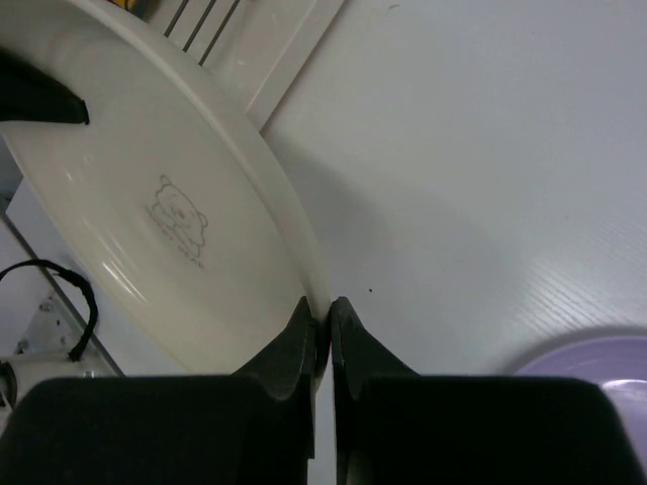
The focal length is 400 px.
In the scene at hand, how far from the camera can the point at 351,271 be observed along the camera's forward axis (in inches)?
13.42

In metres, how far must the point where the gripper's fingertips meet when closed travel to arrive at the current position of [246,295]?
0.048

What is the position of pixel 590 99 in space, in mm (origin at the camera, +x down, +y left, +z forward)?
(-106, -186, 281)

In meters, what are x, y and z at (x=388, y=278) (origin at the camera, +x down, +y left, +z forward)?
(0.025, -0.047, 0.327)

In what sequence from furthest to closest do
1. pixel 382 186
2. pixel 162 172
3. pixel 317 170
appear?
1. pixel 317 170
2. pixel 382 186
3. pixel 162 172

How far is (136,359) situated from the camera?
1.412 ft

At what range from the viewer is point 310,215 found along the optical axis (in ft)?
1.185

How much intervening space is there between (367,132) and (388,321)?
6.41 inches

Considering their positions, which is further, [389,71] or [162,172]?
[389,71]

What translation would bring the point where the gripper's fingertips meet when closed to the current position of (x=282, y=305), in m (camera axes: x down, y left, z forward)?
(0.003, 0.018, 0.018)

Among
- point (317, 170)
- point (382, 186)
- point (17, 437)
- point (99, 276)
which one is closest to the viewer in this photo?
point (17, 437)

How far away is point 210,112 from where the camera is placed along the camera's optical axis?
4.22 inches

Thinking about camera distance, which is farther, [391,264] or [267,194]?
[391,264]

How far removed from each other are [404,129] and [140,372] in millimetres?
369

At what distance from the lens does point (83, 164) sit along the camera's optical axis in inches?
7.87

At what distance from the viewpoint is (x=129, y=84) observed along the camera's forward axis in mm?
151

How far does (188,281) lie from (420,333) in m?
0.187

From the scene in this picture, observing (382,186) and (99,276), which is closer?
(99,276)

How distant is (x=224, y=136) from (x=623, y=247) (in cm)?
27.6

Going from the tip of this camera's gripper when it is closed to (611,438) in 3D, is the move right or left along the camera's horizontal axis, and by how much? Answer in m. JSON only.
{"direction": "right", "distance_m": 0.025}

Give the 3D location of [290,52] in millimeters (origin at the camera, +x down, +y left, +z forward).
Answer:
(-167, 34, 337)

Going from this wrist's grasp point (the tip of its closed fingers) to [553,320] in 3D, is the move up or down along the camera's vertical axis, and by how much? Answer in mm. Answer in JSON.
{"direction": "down", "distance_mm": 30}

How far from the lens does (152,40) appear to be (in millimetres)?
110

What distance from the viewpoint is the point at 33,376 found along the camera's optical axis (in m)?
0.406

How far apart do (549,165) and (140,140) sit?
10.57 inches

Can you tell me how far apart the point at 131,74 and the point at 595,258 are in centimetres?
29.3

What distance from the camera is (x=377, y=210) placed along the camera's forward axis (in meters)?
0.337
